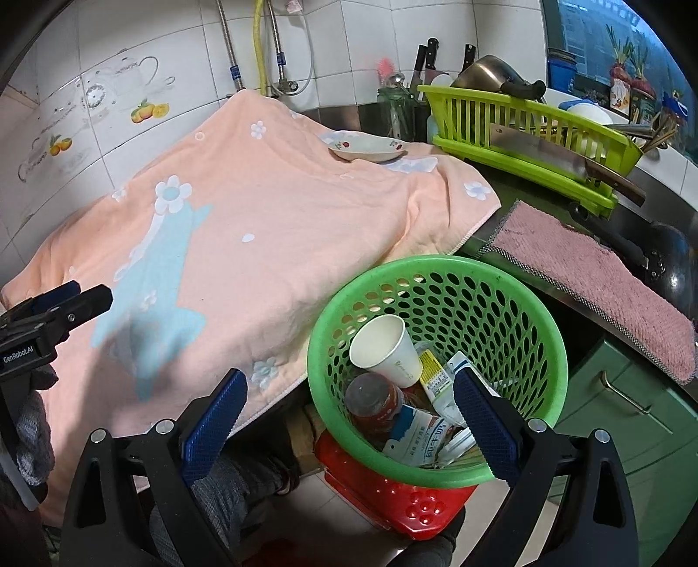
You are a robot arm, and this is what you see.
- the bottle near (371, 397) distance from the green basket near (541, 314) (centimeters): 21.6
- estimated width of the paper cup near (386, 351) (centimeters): 9.0
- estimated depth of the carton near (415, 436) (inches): 9.9
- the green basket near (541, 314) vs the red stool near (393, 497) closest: green basket
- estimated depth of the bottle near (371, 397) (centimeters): 28.2
